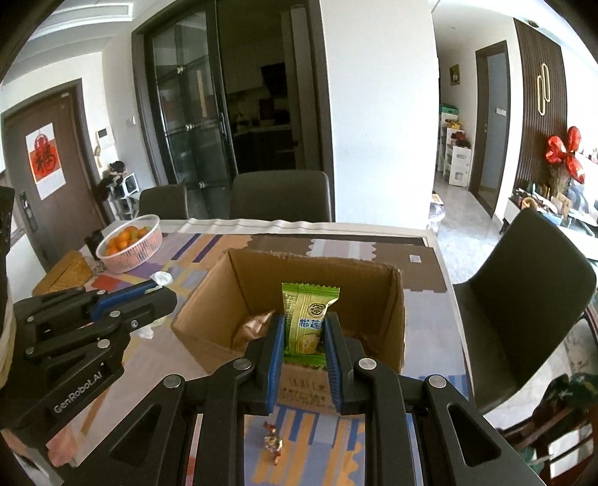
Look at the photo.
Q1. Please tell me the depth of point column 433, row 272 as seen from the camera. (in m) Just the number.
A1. 0.45

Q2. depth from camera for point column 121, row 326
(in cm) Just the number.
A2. 9

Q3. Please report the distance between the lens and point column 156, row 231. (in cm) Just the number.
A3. 64

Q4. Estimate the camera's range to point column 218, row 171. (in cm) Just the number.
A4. 172

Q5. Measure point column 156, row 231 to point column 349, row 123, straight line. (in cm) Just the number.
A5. 107

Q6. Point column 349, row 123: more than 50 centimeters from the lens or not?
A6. yes

